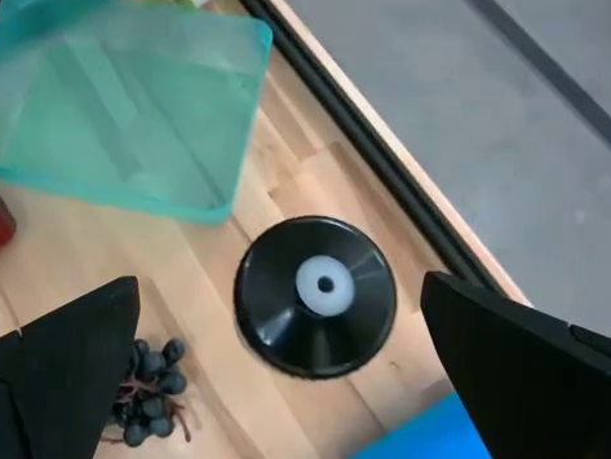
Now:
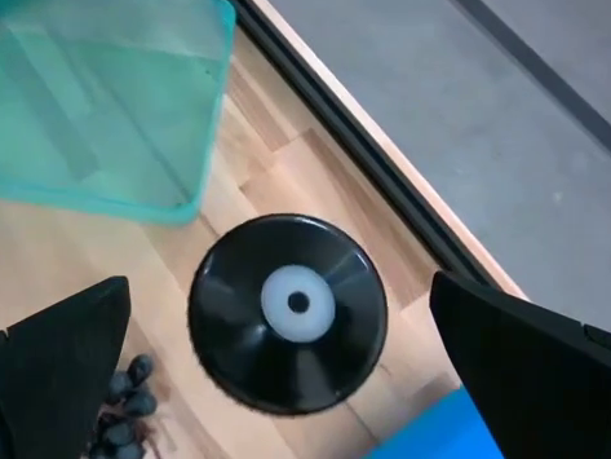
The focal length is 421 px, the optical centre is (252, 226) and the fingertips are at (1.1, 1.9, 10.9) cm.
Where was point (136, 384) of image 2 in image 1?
[169, 365]
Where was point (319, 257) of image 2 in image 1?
[343, 252]
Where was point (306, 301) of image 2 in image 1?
[331, 284]
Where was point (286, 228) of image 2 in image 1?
[315, 226]
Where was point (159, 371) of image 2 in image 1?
[189, 355]
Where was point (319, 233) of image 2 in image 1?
[344, 232]
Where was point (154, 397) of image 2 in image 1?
[184, 377]
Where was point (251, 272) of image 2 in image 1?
[289, 262]
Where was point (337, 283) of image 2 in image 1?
[358, 276]
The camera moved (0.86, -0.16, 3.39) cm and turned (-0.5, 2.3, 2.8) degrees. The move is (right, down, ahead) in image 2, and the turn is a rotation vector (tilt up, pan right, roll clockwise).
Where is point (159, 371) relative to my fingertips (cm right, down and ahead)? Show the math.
In image 1: (189, 355)
Lens distortion: small
Corrected for the turn = (189, 355) rotated by (0.5, -2.3, -2.8) degrees = (178, 355)
Shift in x = 178 − 159 = 19 px
Pixels from centre = 178 − 252 = -74 px
Depth = (focal length × move right − pixels from centre × move ahead) ÷ shift = (421 × 0.86 − (-74) × 3.39) ÷ 19 = (362.06 − (-250.86)) ÷ 19 = 612.92 ÷ 19 = 32.3 cm
Right of the camera = (x − centre x) × depth ÷ focal length = (159 − 252) × 32.3 ÷ 421 = -7.1 cm
Down from the camera = (y − centre y) × depth ÷ focal length = (371 − 226) × 32.3 ÷ 421 = 11.1 cm
From the fingertips = (right, down, depth) − fingertips = (-7.1, 11.1, 32.3) − (1.1, 1.9, 10.9) = (-8.2, 9.2, 21.4) cm
Between the fingers? no
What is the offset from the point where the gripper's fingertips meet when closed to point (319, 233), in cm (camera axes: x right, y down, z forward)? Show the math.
In image 1: (344, 232)
Lens distortion: small
Corrected for the turn = (344, 232) rotated by (0.5, -2.3, -2.8) degrees = (327, 224)
Shift in y = 224 − 233 = -9 px, too small to triangulate
Estimated depth ≈ 13.5 cm
Right of the camera = (x − centre x) × depth ÷ focal length = (319 − 252) × 13.5 ÷ 421 = 2.1 cm
Down from the camera = (y − centre y) × depth ÷ focal length = (233 − 226) × 13.5 ÷ 421 = 0.2 cm
From the fingertips = (right, down, depth) − fingertips = (2.1, 0.2, 13.5) − (1.1, 1.9, 10.9) = (1.0, -1.7, 2.6) cm
Between the fingers? no
